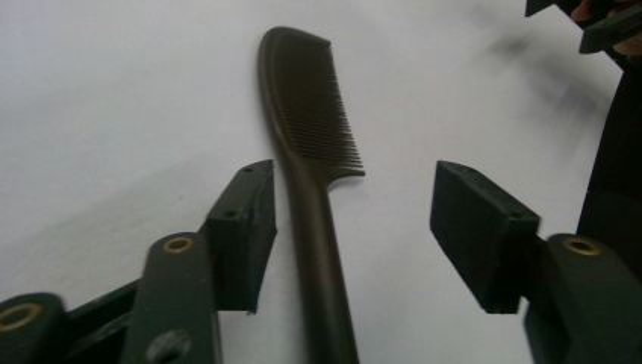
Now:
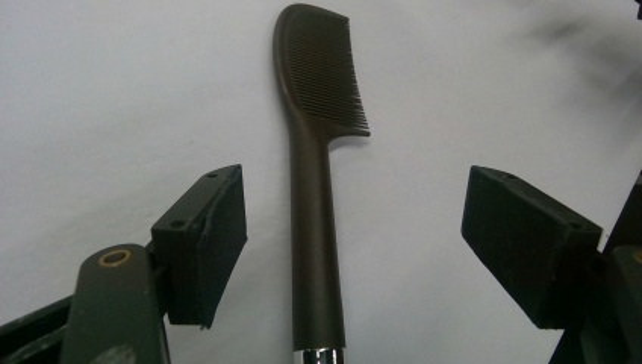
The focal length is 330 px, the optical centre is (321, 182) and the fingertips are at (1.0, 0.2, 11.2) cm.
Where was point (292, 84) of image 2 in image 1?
[284, 122]
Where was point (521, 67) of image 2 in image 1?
[486, 84]
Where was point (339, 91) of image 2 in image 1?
[330, 127]
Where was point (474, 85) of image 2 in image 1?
[449, 107]
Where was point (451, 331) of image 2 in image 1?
out of view
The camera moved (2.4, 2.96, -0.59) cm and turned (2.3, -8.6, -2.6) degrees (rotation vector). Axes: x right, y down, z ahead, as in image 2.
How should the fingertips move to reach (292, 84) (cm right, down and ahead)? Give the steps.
In image 1: (284, 122)
Lens distortion: small
With the camera's turn undone = (284, 122) rotated by (-2.3, 8.6, 2.6) degrees = (336, 135)
Shift in y = 135 − 84 = 51 px
Pixels from centre = 135 − 182 = -47 px
Depth = (focal length × move down − pixels from centre × move ahead) ÷ shift = (330 × 2.96 − (-47) × (-0.59)) ÷ 51 = (976.8 − 27.73) ÷ 51 = 949.07 ÷ 51 = 18.6 cm
Right of the camera = (x − centre x) × depth ÷ focal length = (292 − 321) × 18.6 ÷ 330 = -1.6 cm
Down from the camera = (y − centre y) × depth ÷ focal length = (84 − 182) × 18.6 ÷ 330 = -5.5 cm
From the fingertips = (right, down, depth) − fingertips = (-1.6, -5.5, 18.6) − (1.0, 0.2, 11.2) = (-2.6, -5.7, 7.4) cm
If I closed now, would that point be between the fingertips? no
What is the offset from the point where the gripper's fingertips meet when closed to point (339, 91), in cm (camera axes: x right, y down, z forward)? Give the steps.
In image 1: (330, 127)
Lens distortion: small
With the camera's turn undone = (330, 127) rotated by (-2.3, 8.6, 2.6) degrees = (382, 141)
Shift in y = 141 − 91 = 50 px
Pixels from centre = 141 − 182 = -41 px
Depth = (focal length × move down − pixels from centre × move ahead) ÷ shift = (330 × 2.96 − (-41) × (-0.59)) ÷ 50 = (976.8 − 24.19) ÷ 50 = 952.61 ÷ 50 = 19.1 cm
Right of the camera = (x − centre x) × depth ÷ focal length = (339 − 321) × 19.1 ÷ 330 = 1.0 cm
Down from the camera = (y − centre y) × depth ÷ focal length = (91 − 182) × 19.1 ÷ 330 = -5.3 cm
From the fingertips = (right, down, depth) − fingertips = (1.0, -5.3, 19.1) − (1.0, 0.2, 11.2) = (0.0, -5.5, 7.9) cm
If I closed now, would that point be between the fingertips? no
